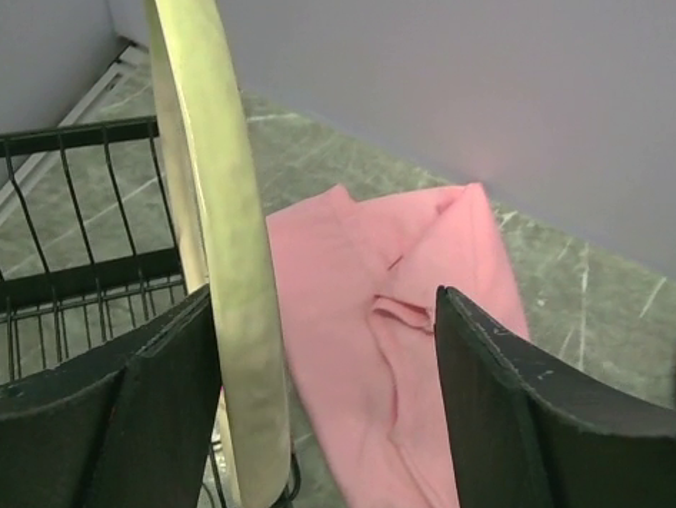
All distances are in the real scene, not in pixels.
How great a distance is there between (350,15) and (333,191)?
0.170 metres

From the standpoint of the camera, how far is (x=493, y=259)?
55.9 centimetres

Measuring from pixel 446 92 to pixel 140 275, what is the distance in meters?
0.324

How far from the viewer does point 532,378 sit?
0.085 meters

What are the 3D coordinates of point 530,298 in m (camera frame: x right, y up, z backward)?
(0.197, -0.045, -0.567)

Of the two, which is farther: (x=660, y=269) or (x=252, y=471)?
(x=660, y=269)

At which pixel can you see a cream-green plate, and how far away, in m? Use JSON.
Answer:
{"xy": [207, 169], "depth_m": 0.117}

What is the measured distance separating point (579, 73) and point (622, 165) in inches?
4.31

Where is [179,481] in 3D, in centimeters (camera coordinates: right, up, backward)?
(-3.0, -4.4, -11.0)

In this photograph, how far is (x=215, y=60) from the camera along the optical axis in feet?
0.404

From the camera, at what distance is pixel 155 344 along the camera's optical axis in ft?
0.329

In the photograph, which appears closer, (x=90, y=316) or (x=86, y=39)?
(x=90, y=316)

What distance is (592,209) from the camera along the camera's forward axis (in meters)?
0.570

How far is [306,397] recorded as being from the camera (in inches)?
19.12

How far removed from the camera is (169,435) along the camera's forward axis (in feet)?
0.340

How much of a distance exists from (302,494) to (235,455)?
35.5 cm

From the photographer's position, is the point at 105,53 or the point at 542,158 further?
the point at 105,53

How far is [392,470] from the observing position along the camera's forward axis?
463 millimetres
